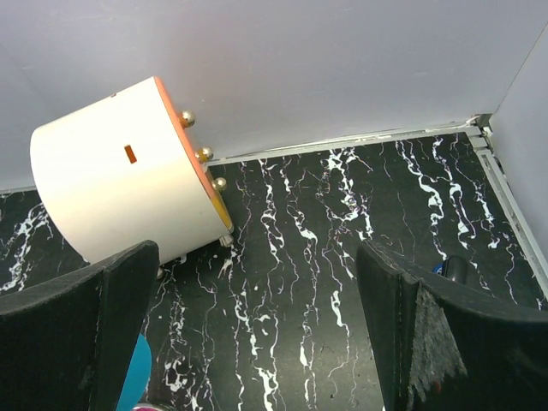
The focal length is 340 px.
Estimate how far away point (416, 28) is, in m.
0.50
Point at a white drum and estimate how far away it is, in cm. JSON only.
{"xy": [121, 189], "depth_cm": 37.1}
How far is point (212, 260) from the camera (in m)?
0.56
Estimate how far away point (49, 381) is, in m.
0.07
